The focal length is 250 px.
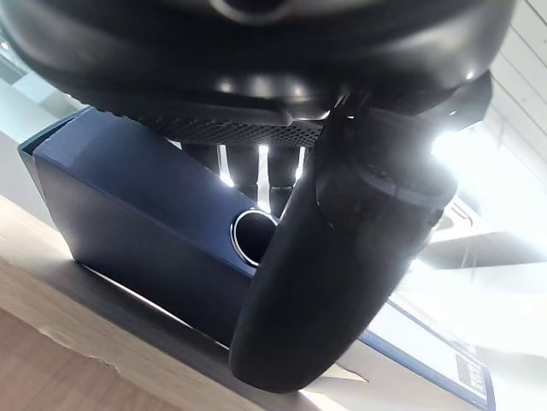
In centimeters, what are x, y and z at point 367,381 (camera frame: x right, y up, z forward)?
(4.5, -8.8, 14.0)

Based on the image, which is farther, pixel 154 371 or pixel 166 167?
pixel 154 371

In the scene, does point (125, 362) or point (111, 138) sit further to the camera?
point (125, 362)

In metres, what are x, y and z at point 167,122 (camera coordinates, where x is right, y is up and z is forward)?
(-0.035, 0.029, 0.078)

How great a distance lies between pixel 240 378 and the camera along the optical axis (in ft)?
0.234

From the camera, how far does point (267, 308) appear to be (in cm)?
5.7

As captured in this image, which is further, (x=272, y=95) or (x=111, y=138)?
(x=111, y=138)

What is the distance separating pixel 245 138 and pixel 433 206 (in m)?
0.067

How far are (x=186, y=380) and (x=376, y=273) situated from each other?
13.3cm

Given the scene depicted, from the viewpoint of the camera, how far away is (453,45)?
0.134ft

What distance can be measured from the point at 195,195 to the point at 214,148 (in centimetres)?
2.2

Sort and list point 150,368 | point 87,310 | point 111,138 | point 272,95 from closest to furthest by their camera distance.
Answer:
1. point 272,95
2. point 111,138
3. point 87,310
4. point 150,368

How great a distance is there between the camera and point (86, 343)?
143 mm

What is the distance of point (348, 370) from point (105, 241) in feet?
0.434

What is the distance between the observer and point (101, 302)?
12.1 cm

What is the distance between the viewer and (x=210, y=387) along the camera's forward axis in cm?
13.7

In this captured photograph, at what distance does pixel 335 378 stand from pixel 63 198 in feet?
0.511

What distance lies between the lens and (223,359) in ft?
0.441

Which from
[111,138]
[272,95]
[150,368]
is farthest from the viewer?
[150,368]

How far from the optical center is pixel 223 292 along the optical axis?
4.30 inches

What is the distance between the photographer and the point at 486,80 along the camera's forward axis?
0.167 ft

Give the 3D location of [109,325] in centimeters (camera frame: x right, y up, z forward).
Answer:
(-7.9, -4.9, 11.8)

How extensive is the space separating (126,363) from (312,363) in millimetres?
132
